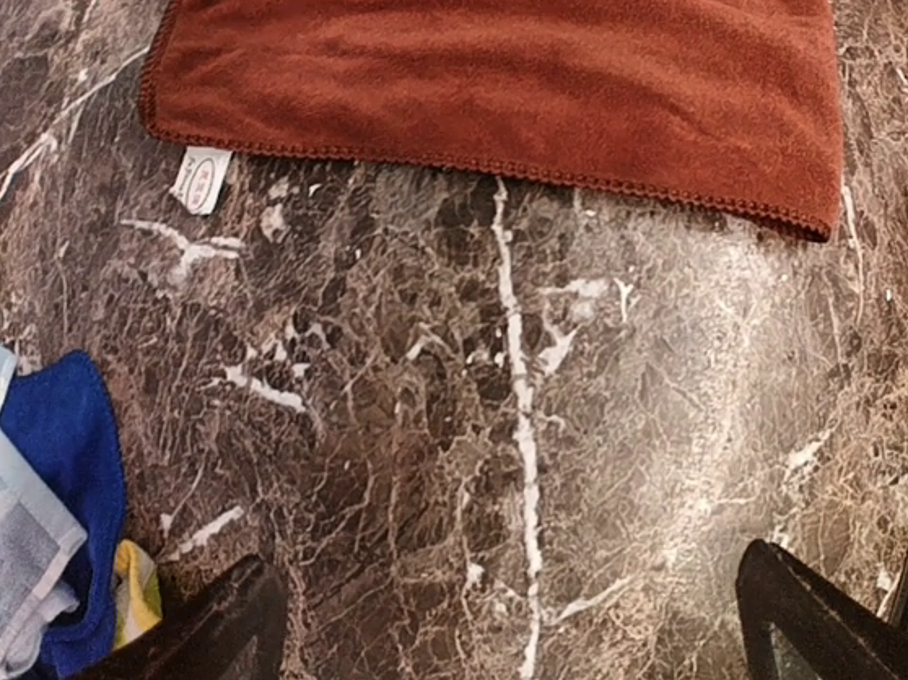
[INFO] the towel at [443, 34] approach depth from the jaw tips: 0.19 m
[INFO] claw alignment to the towel at [443, 34]: left 0.03 m, up 0.10 m
